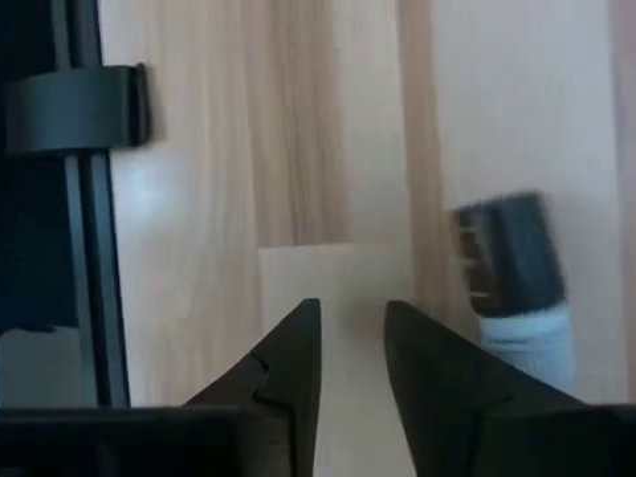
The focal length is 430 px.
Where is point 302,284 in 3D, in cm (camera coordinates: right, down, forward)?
(-0.4, 1.1, 10.6)

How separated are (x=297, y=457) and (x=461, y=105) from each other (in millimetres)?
75

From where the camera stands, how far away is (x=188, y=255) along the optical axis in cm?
11.9

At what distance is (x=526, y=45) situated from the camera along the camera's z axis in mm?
87

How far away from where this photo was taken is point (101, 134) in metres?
0.120

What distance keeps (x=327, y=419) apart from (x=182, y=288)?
0.053 metres

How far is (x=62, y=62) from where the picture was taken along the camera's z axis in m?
0.124

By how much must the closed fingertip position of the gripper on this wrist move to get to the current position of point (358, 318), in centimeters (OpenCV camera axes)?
(0.0, -0.1, -0.8)

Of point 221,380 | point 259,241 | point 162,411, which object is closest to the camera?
point 162,411

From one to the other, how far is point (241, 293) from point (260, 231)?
0.057 feet

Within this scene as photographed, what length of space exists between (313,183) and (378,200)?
0.017m

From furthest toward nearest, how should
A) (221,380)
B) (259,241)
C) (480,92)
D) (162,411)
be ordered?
(259,241) → (480,92) → (221,380) → (162,411)

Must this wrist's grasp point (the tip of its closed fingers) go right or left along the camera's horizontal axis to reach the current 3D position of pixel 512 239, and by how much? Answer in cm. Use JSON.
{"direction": "right", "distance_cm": 2.7}

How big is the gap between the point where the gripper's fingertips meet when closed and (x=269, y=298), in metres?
0.022

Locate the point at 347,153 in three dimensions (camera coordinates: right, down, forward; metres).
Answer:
(0.007, -0.020, 0.100)

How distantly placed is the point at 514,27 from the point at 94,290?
0.432ft

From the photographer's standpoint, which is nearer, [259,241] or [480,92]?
[480,92]

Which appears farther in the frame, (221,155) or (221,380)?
(221,155)

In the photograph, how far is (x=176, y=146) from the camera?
0.118 metres

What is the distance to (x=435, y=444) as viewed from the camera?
0.075m

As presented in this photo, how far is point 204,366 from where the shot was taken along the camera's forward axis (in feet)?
0.393

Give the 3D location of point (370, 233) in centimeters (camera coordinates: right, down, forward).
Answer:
(1.2, -0.1, 9.9)

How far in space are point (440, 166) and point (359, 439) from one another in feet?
0.218

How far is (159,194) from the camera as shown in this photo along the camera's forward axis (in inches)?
4.77

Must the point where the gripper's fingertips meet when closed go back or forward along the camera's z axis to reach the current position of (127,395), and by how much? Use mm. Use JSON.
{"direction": "forward", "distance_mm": 21}

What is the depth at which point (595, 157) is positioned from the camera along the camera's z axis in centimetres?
8.3
